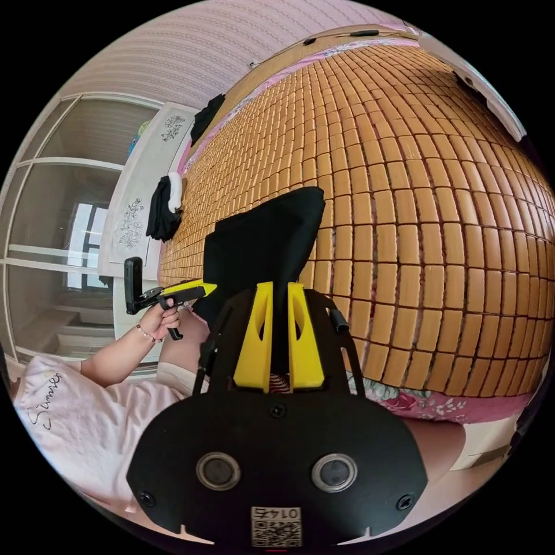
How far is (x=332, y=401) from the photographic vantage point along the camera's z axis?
4.5cm

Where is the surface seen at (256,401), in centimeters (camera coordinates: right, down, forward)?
(-0.7, 4.0, 4.6)

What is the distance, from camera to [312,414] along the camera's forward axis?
4.2cm

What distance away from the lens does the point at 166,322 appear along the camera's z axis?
271mm

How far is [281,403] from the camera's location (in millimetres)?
46

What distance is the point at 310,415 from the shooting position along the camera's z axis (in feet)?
0.137

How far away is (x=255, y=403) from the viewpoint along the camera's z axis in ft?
0.149

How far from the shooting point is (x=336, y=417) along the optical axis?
0.040 m

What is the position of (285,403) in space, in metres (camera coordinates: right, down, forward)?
(0.002, 0.041, 0.046)

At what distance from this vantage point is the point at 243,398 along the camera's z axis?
0.047m

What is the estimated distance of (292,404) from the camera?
0.147 feet
